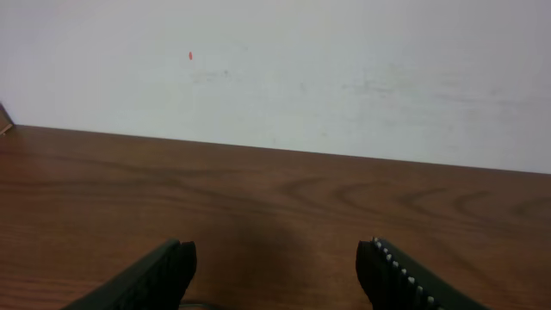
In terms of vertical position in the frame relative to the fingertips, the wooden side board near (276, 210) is further up.
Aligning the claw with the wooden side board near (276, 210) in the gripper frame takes 2 mm left and 200 mm down.
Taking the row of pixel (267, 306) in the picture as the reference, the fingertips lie above it.
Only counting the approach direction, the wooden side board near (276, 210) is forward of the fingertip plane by 287 mm.
